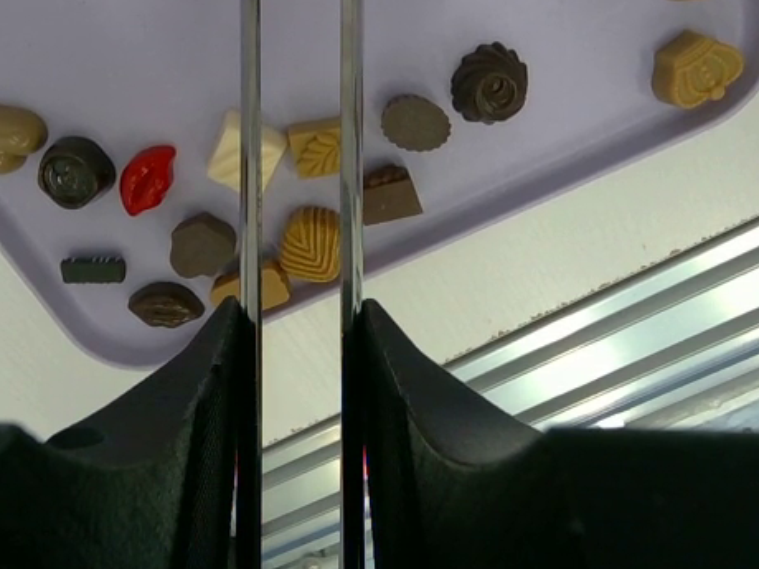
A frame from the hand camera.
Operator: Suppose the cream square gets flicked horizontally so it crosses the whole picture before leaving. Does it go right or left?
[1] left
[2] right
Robot: [2] right
Operator: Would a person facing the camera need to reach to their left to get the cream square?
[1] no
[2] yes
Robot: [1] no
